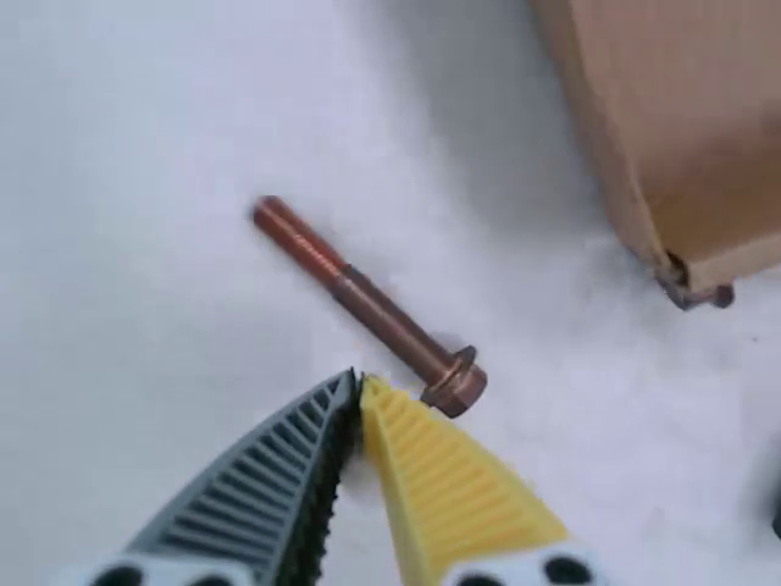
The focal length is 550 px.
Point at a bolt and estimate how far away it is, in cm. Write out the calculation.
Position in the image: (354, 299)
Endpoints: (260, 230), (478, 397)
Apparent size = sqrt((478 - 260)^2 + (397 - 230)^2) = 275 px
True size: about 7.0 cm
Depth = focal length * true size / apparent size = 550 * 7.0 / 275 = 14.0 cm
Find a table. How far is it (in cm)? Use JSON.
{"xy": [133, 136], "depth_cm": 13.6}
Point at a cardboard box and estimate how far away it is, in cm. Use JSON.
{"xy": [660, 122], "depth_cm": 12.6}
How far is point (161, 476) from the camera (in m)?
0.168
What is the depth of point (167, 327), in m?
0.151
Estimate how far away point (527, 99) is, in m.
0.127
